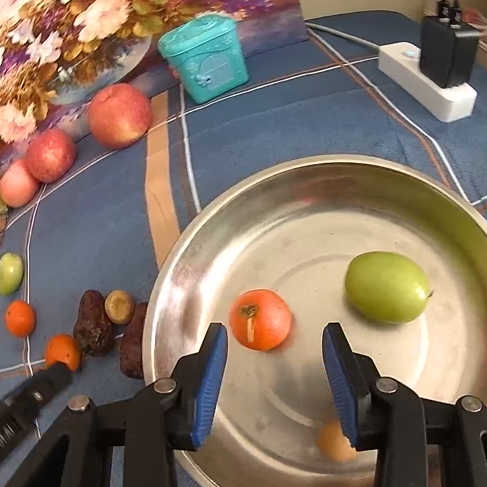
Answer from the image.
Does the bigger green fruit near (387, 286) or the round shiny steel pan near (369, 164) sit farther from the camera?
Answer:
round shiny steel pan
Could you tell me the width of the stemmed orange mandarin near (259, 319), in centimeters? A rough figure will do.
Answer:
4
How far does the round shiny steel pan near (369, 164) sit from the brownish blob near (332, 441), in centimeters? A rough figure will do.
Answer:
18
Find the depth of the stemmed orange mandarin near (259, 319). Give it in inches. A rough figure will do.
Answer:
6
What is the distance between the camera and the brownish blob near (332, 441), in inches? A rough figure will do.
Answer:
6
